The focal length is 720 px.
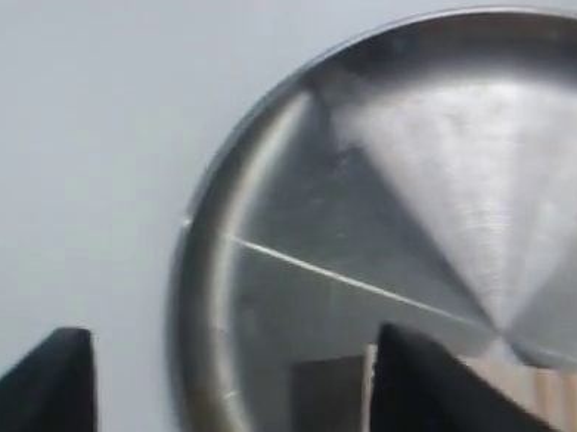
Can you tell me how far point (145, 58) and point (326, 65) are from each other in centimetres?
8.5

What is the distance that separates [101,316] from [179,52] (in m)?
0.125

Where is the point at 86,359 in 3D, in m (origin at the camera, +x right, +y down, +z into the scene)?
(-0.032, 0.023, 0.113)

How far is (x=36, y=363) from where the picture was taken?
101 millimetres

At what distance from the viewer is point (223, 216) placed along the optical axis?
1.005 feet

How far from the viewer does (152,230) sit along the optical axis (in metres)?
0.315

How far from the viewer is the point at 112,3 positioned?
0.339 m

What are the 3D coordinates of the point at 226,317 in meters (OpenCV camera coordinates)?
(-0.026, 0.042, 0.301)

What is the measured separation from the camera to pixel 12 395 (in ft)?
0.299

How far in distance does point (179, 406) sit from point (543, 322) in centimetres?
14.6

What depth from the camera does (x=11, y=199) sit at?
1.065ft

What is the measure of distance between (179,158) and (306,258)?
0.073 m

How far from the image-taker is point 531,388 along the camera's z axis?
0.685ft

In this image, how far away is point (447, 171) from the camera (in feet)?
1.001

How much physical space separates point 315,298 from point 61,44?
170 millimetres

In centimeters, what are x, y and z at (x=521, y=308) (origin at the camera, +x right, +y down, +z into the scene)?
(9.0, 3.6, 29.1)

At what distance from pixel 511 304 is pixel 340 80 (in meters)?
0.114

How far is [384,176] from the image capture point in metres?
0.307
